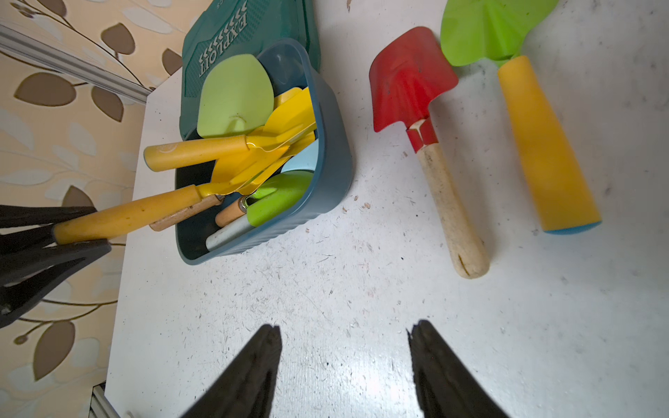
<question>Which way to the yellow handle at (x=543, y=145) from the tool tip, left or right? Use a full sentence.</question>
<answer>Relative to the end effector, the yellow handle at (x=543, y=145) falls on the right.</answer>
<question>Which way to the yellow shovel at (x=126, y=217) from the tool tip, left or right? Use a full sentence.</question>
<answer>Relative to the end effector, the yellow shovel at (x=126, y=217) falls on the left.</answer>
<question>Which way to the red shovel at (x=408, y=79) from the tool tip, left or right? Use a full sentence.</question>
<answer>Relative to the end effector, the red shovel at (x=408, y=79) falls on the right.</answer>
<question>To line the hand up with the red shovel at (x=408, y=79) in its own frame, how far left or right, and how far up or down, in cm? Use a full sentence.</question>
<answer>The alignment correction needed for the red shovel at (x=408, y=79) in the gripper's frame is 5.3 cm to the right and 8.8 cm up.</answer>
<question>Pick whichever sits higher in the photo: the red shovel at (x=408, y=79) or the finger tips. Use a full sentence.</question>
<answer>The red shovel at (x=408, y=79) is higher in the photo.</answer>
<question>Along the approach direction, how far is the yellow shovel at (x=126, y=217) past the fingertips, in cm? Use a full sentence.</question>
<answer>The along-axis distance from the fingertips to the yellow shovel at (x=126, y=217) works out to 11.0 cm.</answer>
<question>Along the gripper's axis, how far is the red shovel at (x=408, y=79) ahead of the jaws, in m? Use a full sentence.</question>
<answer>Along the gripper's pointing direction, the red shovel at (x=408, y=79) lies ahead of the fingertips by 0.144 m.</answer>
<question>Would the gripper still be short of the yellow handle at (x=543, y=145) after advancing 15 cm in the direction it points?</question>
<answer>no</answer>
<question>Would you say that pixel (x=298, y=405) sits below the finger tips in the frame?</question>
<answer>Yes.</answer>
